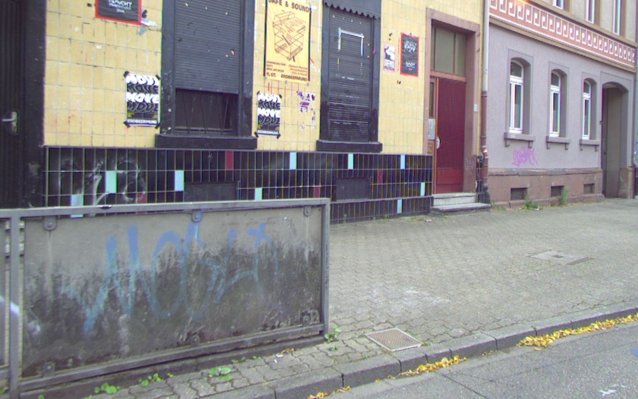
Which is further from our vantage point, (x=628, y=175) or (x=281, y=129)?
(x=628, y=175)

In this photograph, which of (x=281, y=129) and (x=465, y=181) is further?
(x=465, y=181)

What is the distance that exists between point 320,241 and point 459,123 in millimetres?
5730

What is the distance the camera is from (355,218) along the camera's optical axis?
9.08 m

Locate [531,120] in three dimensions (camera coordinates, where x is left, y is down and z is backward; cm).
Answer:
(-530, -190, -1335)

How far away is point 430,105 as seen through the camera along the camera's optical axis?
10.5m

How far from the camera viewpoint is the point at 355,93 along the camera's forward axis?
9.13 m

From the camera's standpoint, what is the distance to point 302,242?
23.1 ft

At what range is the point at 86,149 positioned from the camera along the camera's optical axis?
20.0 feet

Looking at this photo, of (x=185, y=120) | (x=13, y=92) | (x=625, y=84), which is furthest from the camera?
(x=625, y=84)

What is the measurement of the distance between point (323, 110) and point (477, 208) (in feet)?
14.0

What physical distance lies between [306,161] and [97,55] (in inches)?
131

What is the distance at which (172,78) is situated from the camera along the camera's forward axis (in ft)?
22.4

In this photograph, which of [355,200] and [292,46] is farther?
[355,200]

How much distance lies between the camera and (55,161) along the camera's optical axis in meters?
5.87

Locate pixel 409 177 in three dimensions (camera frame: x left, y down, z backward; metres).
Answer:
(-1.68, -0.39, -10.06)

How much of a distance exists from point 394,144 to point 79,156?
18.3 feet

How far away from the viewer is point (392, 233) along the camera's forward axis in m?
8.21

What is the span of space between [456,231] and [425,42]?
3.70 metres

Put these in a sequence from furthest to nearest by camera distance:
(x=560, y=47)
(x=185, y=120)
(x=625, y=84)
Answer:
1. (x=625, y=84)
2. (x=560, y=47)
3. (x=185, y=120)

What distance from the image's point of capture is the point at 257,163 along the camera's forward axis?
7.70 metres

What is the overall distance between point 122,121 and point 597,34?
14575 millimetres

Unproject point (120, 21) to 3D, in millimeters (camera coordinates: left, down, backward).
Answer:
(2339, -2027, -6314)
